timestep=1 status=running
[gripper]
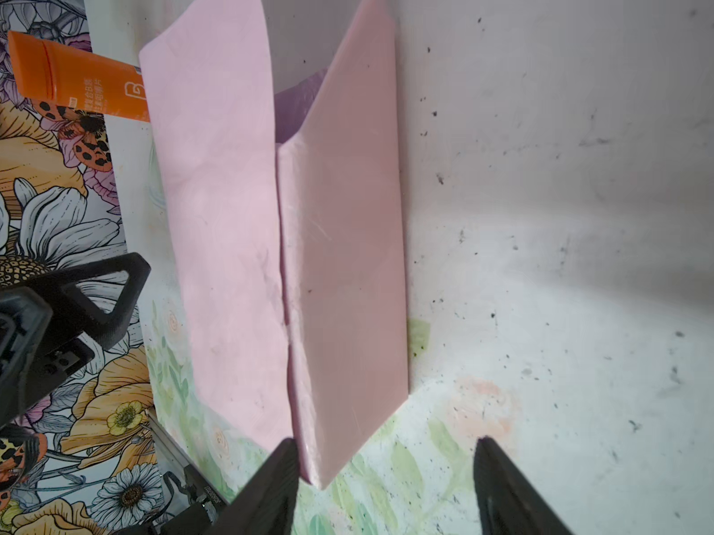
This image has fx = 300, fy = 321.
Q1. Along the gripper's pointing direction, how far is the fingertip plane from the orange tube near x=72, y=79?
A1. 0.288 meters

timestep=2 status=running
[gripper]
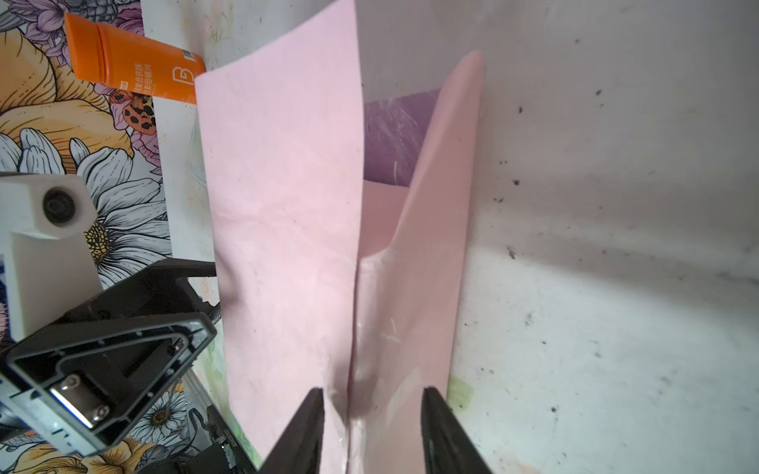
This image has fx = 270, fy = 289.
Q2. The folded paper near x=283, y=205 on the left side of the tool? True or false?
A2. true

